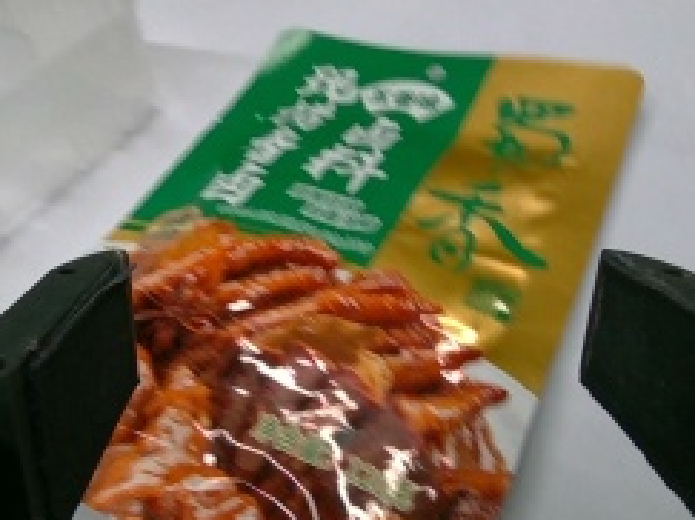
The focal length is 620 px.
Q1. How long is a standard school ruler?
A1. About 30 cm

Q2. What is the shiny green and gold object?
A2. A food packet

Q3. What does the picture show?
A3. A green and gold food packet with Chinese writing and a picture of glossy reddish-brown food lies on a white surface between two black gripper fingers.

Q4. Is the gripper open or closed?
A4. Open

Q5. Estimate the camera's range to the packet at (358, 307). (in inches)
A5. 7.0

